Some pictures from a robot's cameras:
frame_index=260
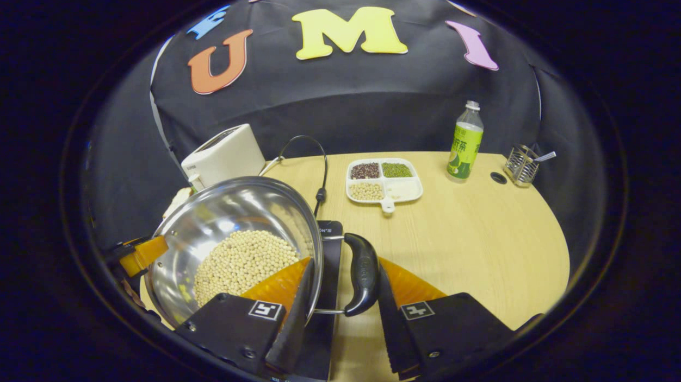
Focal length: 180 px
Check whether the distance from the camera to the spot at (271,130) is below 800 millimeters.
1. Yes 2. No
1. Yes
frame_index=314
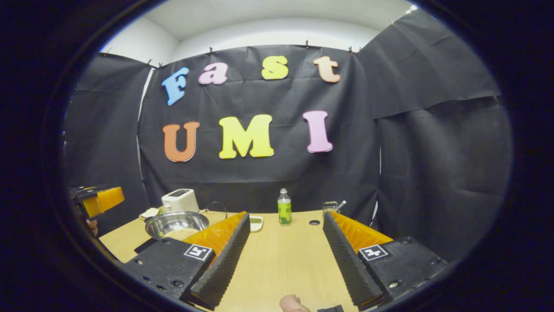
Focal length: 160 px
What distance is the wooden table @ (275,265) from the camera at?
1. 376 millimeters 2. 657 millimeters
1. 376 millimeters
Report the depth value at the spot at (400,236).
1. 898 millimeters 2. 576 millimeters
2. 576 millimeters
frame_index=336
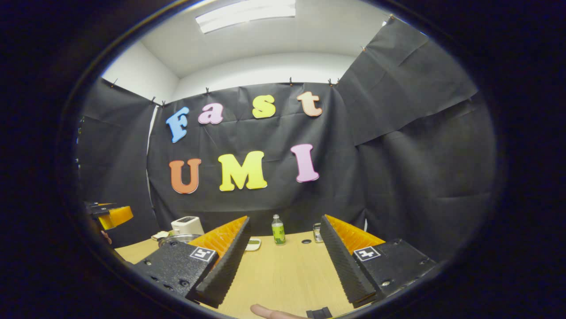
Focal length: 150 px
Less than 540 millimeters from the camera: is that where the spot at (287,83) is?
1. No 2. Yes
1. No
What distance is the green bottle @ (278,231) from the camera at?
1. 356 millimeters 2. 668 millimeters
2. 668 millimeters
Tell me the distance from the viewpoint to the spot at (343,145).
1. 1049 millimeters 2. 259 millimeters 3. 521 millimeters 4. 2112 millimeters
1. 1049 millimeters
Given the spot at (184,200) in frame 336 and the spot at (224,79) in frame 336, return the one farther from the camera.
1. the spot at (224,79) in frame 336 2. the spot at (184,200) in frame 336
1. the spot at (224,79) in frame 336
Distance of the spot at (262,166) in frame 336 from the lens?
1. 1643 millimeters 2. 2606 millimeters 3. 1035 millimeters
3. 1035 millimeters
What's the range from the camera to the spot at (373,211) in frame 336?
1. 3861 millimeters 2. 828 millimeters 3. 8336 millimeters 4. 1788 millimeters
2. 828 millimeters
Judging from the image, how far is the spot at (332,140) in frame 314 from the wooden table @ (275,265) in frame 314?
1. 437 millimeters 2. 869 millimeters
2. 869 millimeters
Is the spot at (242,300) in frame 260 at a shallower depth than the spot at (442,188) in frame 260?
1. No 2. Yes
2. Yes
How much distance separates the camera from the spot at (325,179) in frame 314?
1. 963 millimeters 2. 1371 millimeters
1. 963 millimeters
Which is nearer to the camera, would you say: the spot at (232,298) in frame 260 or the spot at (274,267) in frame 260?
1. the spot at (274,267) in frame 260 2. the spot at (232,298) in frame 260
2. the spot at (232,298) in frame 260
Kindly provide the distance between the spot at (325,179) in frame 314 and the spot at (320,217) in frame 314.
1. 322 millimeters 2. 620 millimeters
1. 322 millimeters
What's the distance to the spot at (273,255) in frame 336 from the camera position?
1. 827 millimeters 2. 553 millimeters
2. 553 millimeters
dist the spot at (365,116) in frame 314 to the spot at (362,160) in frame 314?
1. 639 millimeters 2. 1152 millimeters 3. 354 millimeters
3. 354 millimeters
